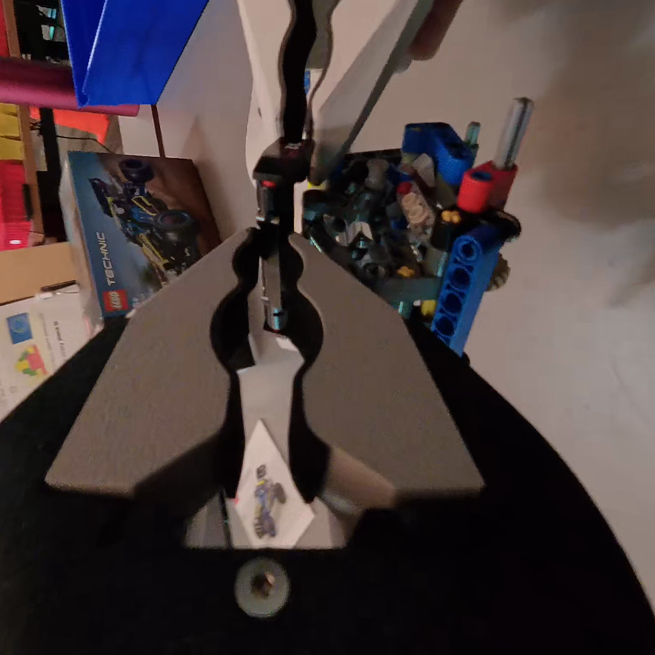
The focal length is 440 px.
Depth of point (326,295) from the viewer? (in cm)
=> Point (326,295) lies at roughly 10.5cm from the camera.
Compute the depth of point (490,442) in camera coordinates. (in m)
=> The range from the camera to point (490,442) is 0.078m.
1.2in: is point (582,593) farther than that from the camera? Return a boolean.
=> true
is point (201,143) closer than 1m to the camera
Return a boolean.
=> true
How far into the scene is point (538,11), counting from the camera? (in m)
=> Looking through the camera, point (538,11) is about 0.204m away.
